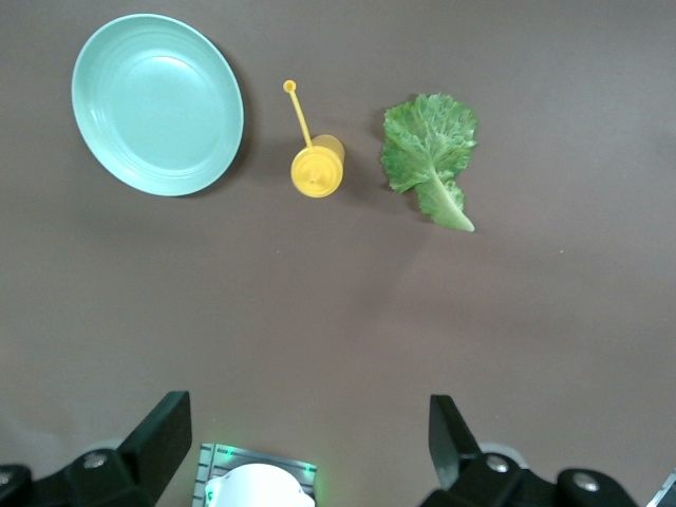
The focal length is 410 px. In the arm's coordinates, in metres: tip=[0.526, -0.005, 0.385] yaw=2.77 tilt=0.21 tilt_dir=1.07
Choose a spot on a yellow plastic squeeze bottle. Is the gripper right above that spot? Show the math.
Yellow plastic squeeze bottle: pixel (318, 163)
Where the gripper would land: (336, 207)
Offset right in the picture ~ -0.012 m
Offset up in the picture ~ 0.072 m
Picture right, in the arm's axes = (cos(yaw), sin(yaw)) = (cos(2.77), sin(2.77)) = (-0.932, 0.363)
Picture up, in the arm's axes = (-sin(yaw), cos(yaw)) = (-0.363, -0.932)
Move = offset right * picture right + offset up * picture up = -0.012 * (-0.932, 0.363) + 0.072 * (-0.363, -0.932) = (-0.015, -0.071) m
Goal = tip + move = (0.526, -0.005) + (-0.015, -0.071) = (0.511, -0.076) m
Distance to move = sqrt((-0.015)**2 + (-0.071)**2) = 0.073 m
Lined up (within 0.02 m)? 0.073 >= 0.02, so no
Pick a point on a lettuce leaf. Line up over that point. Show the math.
Lettuce leaf: pixel (430, 129)
Where the gripper would land: (336, 207)
Offset right in the picture ~ 0.112 m
Offset up in the picture ~ 0.096 m
Picture right, in the arm's axes = (cos(yaw), sin(yaw)) = (cos(2.77), sin(2.77)) = (-0.932, 0.363)
Picture up, in the arm's axes = (-sin(yaw), cos(yaw)) = (-0.363, -0.932)
Move = offset right * picture right + offset up * picture up = 0.112 * (-0.932, 0.363) + 0.096 * (-0.363, -0.932) = (-0.139, -0.049) m
Goal = tip + move = (0.526, -0.005) + (-0.139, -0.049) = (0.387, -0.054) m
Distance to move = sqrt((-0.139)**2 + (-0.049)**2) = 0.147 m
Lined up before the move (within 0.02 m)? 0.147 >= 0.02, so no
